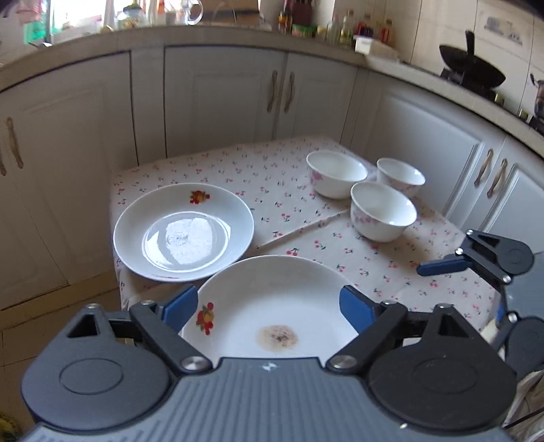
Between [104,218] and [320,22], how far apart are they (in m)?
1.269

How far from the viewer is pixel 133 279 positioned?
0.264 meters

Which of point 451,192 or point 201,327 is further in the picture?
point 451,192

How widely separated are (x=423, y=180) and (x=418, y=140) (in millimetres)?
451

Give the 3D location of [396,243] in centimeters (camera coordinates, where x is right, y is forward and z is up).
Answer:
(20.2, 36.7, -2.4)

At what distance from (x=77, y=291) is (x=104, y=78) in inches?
28.50

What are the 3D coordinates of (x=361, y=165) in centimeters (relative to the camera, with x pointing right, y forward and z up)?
(16.8, 43.6, 11.5)

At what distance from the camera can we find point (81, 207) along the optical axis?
1.905 ft

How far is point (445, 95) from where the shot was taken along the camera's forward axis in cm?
57.2

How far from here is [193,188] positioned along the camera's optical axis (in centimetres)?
36.5

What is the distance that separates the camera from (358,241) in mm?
358

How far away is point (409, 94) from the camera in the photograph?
2.344 ft

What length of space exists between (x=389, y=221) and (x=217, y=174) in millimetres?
314

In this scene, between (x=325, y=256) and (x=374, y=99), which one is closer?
(x=325, y=256)

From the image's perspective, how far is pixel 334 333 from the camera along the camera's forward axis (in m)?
0.241

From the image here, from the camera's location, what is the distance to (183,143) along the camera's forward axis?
673 millimetres

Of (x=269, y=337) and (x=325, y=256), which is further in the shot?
(x=325, y=256)

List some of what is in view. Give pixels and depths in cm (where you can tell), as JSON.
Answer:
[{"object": "brown stain", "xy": [278, 338], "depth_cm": 23.1}, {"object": "black wok", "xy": [473, 66]}, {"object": "cherry-print cloth", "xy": [289, 177], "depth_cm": 47.5}]
